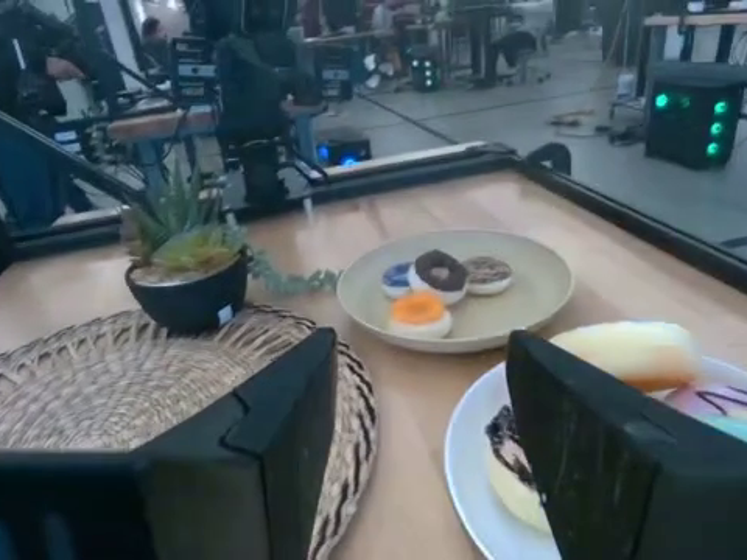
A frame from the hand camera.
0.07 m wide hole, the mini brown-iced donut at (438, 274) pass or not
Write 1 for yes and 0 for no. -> 1
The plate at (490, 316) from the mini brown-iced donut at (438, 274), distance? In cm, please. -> about 5.6 cm
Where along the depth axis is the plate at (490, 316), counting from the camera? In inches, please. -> about 16.0 in
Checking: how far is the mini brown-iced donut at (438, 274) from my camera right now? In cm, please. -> about 42.7 cm
